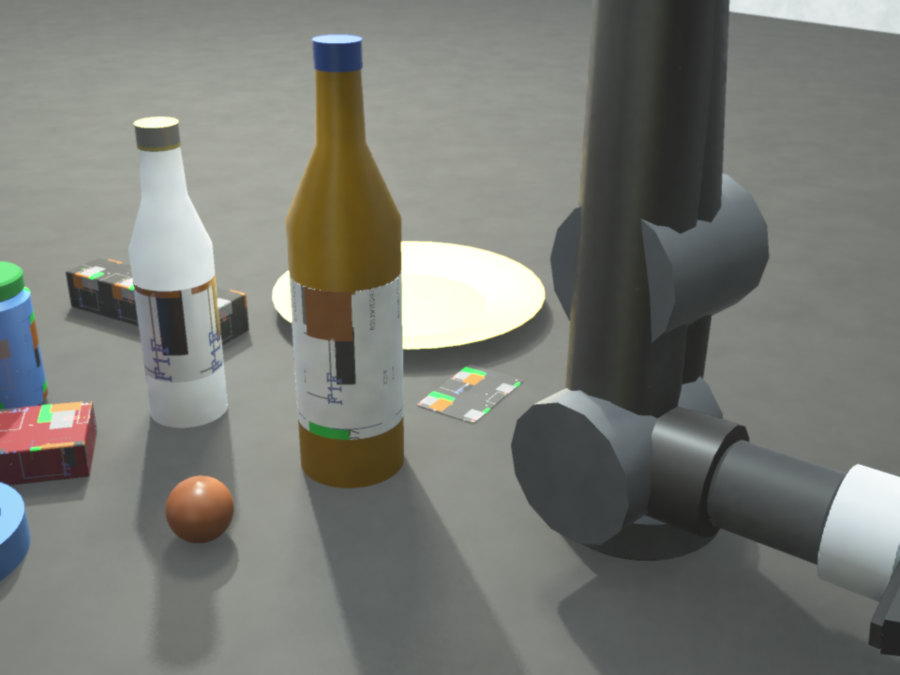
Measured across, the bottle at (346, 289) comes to 7.4 centimetres.
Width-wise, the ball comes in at 4.1 centimetres.
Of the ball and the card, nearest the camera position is the ball.
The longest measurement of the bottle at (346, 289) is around 30.5 centimetres.
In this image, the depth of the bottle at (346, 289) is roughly 64.3 centimetres.
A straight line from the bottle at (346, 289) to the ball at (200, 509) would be 16.5 centimetres long.
